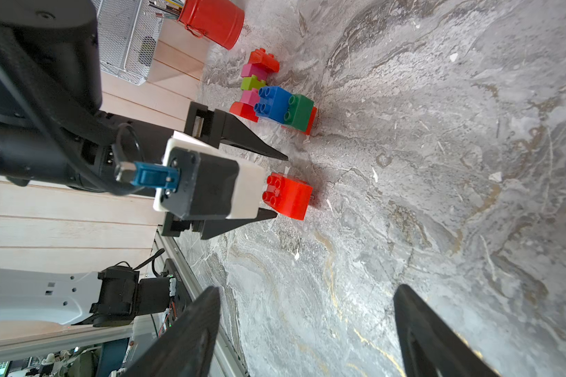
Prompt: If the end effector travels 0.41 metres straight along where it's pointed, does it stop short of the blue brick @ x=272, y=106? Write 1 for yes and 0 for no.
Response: 0

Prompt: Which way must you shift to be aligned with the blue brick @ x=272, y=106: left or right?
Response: Left, as far as I can tell.

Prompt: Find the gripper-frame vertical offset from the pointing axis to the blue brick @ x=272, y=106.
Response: The gripper should go 0.033 metres up.

